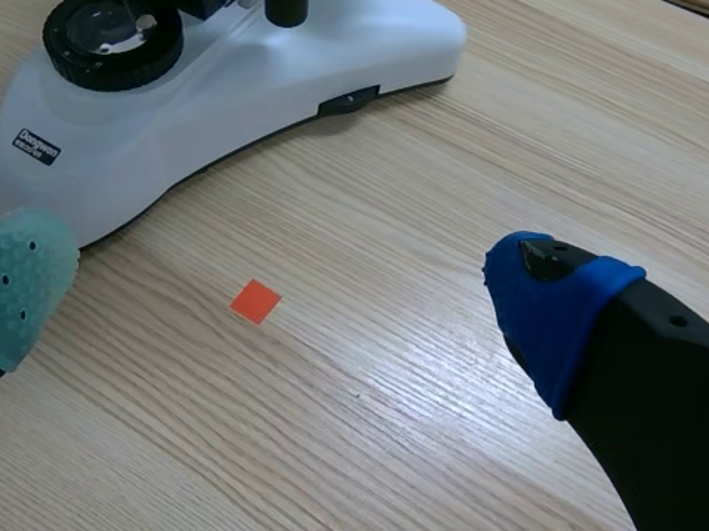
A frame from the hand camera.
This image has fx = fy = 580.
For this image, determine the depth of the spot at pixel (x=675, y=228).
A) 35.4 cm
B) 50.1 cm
A
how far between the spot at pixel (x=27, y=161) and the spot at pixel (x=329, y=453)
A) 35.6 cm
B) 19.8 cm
B
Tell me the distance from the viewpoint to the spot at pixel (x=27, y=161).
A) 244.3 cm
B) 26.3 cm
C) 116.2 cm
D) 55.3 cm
B
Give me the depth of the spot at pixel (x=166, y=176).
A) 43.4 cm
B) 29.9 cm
B
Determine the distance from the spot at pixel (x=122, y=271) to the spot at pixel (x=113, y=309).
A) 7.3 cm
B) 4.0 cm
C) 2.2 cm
C
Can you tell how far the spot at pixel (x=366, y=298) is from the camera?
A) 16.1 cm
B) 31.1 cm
B
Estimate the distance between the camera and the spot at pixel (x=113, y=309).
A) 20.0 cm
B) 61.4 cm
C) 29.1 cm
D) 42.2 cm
C
